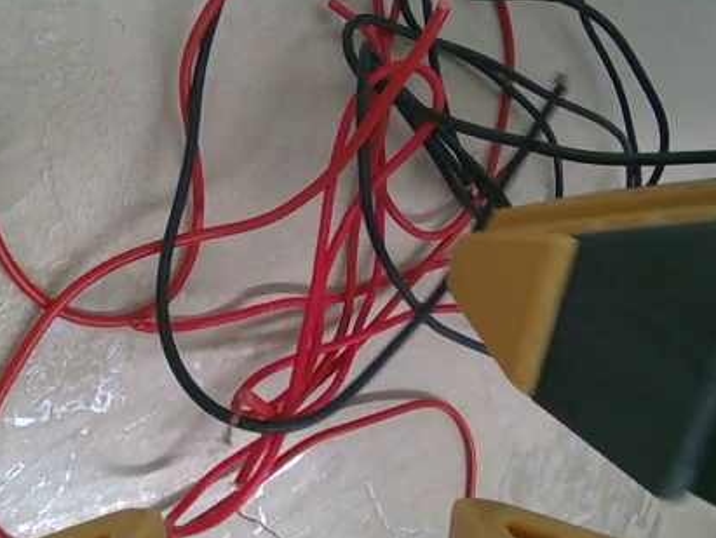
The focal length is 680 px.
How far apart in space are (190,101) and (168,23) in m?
0.022

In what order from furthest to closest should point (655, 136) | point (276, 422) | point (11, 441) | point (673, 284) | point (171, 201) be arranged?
point (655, 136), point (276, 422), point (171, 201), point (11, 441), point (673, 284)

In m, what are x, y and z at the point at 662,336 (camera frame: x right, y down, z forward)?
(0.057, 0.013, 0.133)

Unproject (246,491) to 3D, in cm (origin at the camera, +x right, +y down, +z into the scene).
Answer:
(-3.5, 7.0, 21.0)

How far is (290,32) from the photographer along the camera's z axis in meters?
0.212

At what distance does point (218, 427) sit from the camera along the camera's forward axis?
20.6 cm

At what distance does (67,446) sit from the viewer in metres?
0.177

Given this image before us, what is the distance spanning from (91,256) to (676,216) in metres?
0.141

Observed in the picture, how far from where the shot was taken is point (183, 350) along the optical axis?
0.645 ft

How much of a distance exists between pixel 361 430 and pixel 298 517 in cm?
3.7

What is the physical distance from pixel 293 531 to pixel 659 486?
0.128 meters

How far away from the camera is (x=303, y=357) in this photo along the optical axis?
21.2 centimetres

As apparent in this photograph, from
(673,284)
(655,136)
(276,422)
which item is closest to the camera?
(673,284)

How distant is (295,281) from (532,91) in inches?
5.20

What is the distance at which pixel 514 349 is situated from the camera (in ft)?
0.486

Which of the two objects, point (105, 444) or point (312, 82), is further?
point (312, 82)

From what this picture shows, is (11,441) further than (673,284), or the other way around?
(11,441)

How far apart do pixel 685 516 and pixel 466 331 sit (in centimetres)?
22.7

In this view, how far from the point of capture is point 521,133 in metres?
0.284

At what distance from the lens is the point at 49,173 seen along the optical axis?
0.555 feet

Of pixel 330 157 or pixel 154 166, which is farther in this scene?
pixel 330 157

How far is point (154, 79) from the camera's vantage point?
0.607ft

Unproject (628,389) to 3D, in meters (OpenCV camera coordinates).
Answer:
(0.053, 0.024, 0.139)
